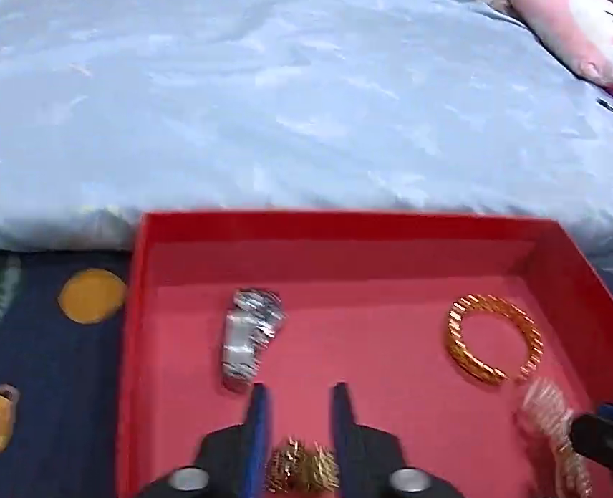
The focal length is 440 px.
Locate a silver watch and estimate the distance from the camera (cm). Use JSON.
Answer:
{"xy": [250, 335], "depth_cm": 19.2}

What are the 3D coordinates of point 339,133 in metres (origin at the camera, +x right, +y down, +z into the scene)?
(0.022, -0.078, 0.291)

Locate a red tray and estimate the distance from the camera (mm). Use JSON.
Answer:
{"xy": [571, 275], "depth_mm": 230}

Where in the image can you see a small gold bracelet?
[303,466]

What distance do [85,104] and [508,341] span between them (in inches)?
12.45

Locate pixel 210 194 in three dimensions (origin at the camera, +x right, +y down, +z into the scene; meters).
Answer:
(-0.050, -0.029, 0.224)

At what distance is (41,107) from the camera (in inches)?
10.42

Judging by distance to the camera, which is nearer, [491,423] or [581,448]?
[581,448]

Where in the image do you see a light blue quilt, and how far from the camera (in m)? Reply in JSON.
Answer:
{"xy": [243, 81], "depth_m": 0.331}

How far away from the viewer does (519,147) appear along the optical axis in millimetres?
348

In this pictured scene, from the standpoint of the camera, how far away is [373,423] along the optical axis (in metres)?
0.184

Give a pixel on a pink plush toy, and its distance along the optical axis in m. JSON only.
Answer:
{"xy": [601, 41], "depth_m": 0.670}

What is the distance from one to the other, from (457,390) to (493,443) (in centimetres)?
3.3

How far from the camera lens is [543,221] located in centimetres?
24.2

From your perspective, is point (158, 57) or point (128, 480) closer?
point (128, 480)

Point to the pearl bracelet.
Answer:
(558, 439)

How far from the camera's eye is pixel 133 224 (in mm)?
213

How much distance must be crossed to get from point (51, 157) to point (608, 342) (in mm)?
336

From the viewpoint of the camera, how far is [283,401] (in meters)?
0.186

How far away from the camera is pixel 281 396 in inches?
7.35

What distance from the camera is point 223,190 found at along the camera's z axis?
0.747 ft

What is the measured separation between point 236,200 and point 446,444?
0.158m

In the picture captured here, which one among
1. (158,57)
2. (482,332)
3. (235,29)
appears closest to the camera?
(482,332)
